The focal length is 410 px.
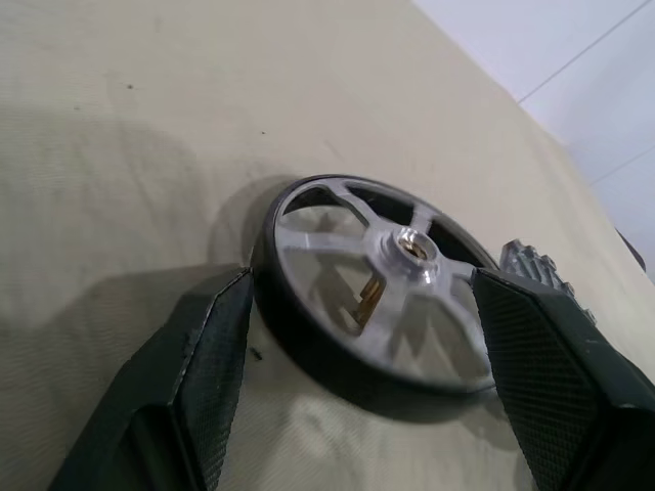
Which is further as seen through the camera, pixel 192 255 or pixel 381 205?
pixel 381 205

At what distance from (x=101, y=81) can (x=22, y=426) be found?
89 millimetres

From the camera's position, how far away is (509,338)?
0.279 ft

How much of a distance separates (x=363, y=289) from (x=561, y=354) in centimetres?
6.3

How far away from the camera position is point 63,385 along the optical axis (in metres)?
0.07

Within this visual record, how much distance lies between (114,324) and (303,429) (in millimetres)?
48

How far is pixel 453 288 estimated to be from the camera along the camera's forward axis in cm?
13.8

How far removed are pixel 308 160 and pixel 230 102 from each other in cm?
3.4

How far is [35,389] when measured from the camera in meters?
0.07

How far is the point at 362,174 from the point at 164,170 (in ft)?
0.29

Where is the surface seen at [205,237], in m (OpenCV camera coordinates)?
(-0.032, -0.003, 0.106)

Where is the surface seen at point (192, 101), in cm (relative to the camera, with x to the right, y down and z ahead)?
(-4.4, -4.7, 13.0)

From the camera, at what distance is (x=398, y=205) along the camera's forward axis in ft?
0.51

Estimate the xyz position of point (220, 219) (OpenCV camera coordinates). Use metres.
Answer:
(-0.030, -0.008, 0.113)

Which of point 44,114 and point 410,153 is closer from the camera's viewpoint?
point 44,114

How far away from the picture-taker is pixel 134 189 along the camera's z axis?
100 mm

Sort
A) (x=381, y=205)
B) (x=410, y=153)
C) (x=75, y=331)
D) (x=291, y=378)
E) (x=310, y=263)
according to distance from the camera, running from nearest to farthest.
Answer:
(x=75, y=331) → (x=291, y=378) → (x=310, y=263) → (x=381, y=205) → (x=410, y=153)

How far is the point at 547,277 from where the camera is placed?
0.16 meters

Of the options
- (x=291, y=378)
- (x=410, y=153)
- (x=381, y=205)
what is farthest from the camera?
(x=410, y=153)

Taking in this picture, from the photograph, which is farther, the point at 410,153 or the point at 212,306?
the point at 410,153

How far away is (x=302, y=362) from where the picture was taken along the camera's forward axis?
0.326 ft

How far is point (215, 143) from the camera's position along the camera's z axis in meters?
0.13

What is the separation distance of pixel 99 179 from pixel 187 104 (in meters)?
0.04
